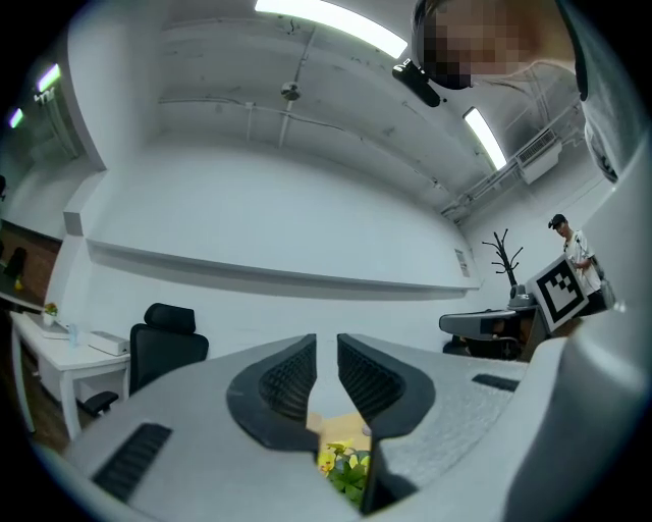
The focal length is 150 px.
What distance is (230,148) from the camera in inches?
53.27

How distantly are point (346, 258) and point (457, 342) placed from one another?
1118 mm

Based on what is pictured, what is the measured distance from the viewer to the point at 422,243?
1.984m

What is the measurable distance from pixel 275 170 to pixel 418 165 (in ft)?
7.139

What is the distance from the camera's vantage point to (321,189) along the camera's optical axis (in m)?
1.591

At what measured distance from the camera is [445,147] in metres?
1.751

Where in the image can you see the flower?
(347,468)

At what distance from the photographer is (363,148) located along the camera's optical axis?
1.770 meters

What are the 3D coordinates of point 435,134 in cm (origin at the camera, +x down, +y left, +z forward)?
(-183.4, -157.2, 160.5)

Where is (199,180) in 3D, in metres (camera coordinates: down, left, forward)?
(-0.711, 1.165, 1.068)

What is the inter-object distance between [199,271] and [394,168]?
105.52 inches

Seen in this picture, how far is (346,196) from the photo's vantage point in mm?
1705

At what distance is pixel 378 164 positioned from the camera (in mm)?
1983

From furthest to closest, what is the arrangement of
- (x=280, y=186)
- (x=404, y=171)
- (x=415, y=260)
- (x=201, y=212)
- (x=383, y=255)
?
1. (x=404, y=171)
2. (x=415, y=260)
3. (x=383, y=255)
4. (x=280, y=186)
5. (x=201, y=212)

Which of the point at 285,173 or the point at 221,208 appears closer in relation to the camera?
the point at 221,208

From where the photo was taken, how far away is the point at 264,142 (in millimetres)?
1591

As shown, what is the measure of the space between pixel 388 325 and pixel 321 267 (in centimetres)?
91.9

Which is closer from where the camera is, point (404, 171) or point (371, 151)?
point (371, 151)
